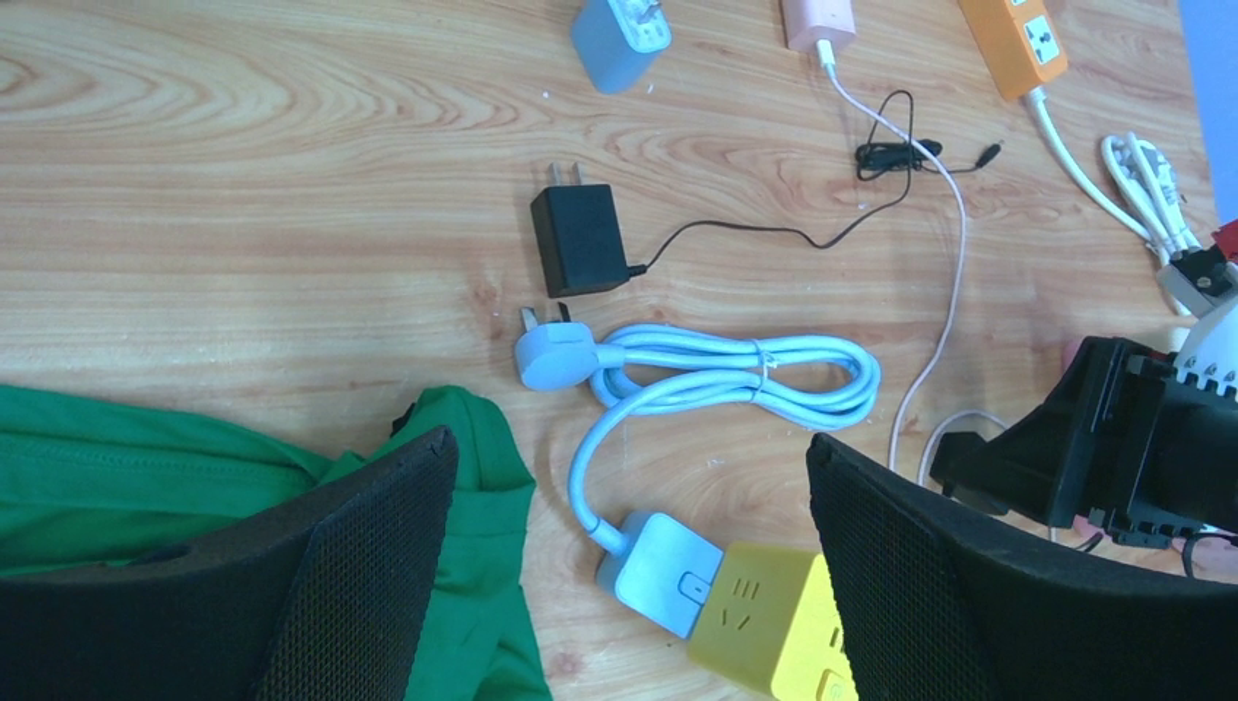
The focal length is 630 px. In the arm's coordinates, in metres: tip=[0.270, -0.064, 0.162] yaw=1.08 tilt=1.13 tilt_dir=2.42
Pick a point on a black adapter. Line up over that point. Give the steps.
Black adapter: at (586, 269)
Spot straight below the gripper: (493, 454)
Offset right in the picture ≈ 0.036 m
Offset up in the picture ≈ 0.086 m
Picture right, in the arm's axes = (cos(yaw), sin(yaw)) = (cos(1.08), sin(1.08)) = (0.471, 0.882)
Picture up, in the arm's axes = (-sin(yaw), cos(yaw)) = (-0.882, 0.471)
Move = offset right × picture right + offset up × picture up = 0.036 × (0.471, 0.882) + 0.086 × (-0.882, 0.471) = (-0.059, 0.072) m
Target = tip + move = (0.270, -0.064) + (-0.059, 0.072) = (0.211, 0.008) m
Distance to move = √((-0.059)² + 0.072²) = 0.093 m
Lined up before the move (within 0.02 m)? 0.093 ≥ 0.02, so no
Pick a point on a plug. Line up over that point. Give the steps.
Plug: at (659, 573)
Spot straight below the gripper: (493, 454)
Offset right in the picture ≈ 0.078 m
Offset up in the picture ≈ -0.050 m
Picture right, in the arm's axes = (cos(yaw), sin(yaw)) = (cos(1.08), sin(1.08)) = (0.471, 0.882)
Picture up, in the arm's axes = (-sin(yaw), cos(yaw)) = (-0.882, 0.471)
Move = offset right × picture right + offset up × picture up = 0.078 × (0.471, 0.882) + (-0.050) × (-0.882, 0.471) = (0.081, 0.045) m
Target = tip + move = (0.270, -0.064) + (0.081, 0.045) = (0.351, -0.019) m
Distance to move = √(0.081² + 0.045²) = 0.093 m
Lined up before the move (within 0.02 m)? 0.093 ≥ 0.02, so no
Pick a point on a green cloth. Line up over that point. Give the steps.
Green cloth: at (126, 478)
Spot straight below the gripper: (493, 454)
Offset right in the picture ≈ -0.128 m
Offset up in the picture ≈ -0.013 m
Picture right, in the arm's axes = (cos(yaw), sin(yaw)) = (cos(1.08), sin(1.08)) = (0.471, 0.882)
Picture up, in the arm's axes = (-sin(yaw), cos(yaw)) = (-0.882, 0.471)
Move = offset right × picture right + offset up × picture up = -0.128 × (0.471, 0.882) + (-0.013) × (-0.882, 0.471) = (-0.049, -0.119) m
Target = tip + move = (0.270, -0.064) + (-0.049, -0.119) = (0.221, -0.183) m
Distance to move = √((-0.049)² + (-0.119)²) = 0.129 m
Lined up before the move (within 0.02 m)? 0.129 ≥ 0.02, so no
